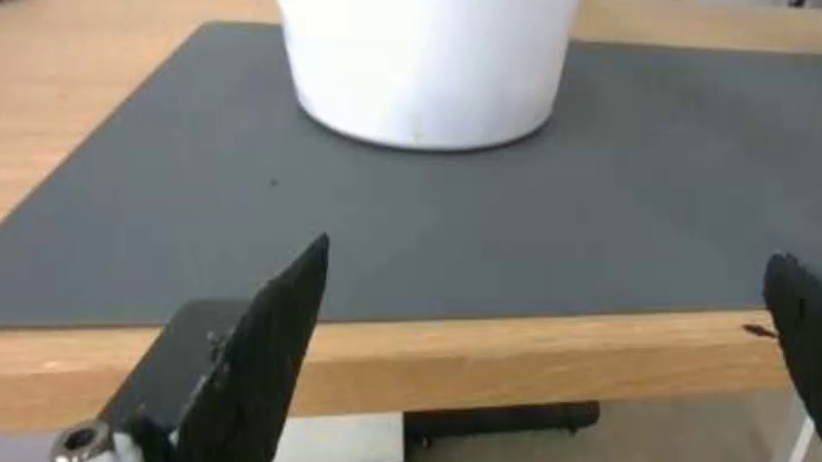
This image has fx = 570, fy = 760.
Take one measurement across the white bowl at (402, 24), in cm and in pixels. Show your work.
True span ≈ 17.9 cm
Edge pixels: (281, 11), (567, 43)
Span in pixels = √((567 - 281)² + (43 - 11)²) = 288 px
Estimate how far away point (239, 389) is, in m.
0.092
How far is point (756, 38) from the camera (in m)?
0.693
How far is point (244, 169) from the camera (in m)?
0.317
